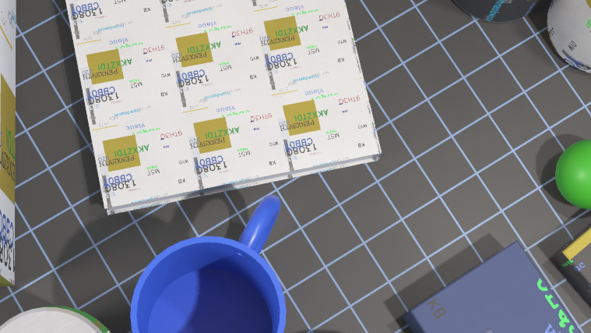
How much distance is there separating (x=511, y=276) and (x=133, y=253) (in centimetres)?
21.0

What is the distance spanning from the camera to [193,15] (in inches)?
26.98

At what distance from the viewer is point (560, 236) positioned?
2.254ft

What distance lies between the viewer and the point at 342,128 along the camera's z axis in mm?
675

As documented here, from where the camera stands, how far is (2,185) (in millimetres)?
635

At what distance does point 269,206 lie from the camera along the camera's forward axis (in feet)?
1.984

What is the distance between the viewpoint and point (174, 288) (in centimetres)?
66.3

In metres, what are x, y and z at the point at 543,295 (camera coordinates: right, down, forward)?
(0.135, 0.070, 0.648)

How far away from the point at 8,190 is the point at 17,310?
2.63 inches

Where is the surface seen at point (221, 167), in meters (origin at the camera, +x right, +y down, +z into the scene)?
(-0.041, 0.000, 0.665)

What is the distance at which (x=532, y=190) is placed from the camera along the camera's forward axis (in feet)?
2.272

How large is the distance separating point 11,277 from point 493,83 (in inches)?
11.76

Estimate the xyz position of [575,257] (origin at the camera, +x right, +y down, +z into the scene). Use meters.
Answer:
(0.154, 0.050, 0.657)

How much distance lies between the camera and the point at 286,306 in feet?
2.192

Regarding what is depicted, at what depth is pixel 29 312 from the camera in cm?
56.2

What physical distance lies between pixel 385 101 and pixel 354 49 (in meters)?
0.037
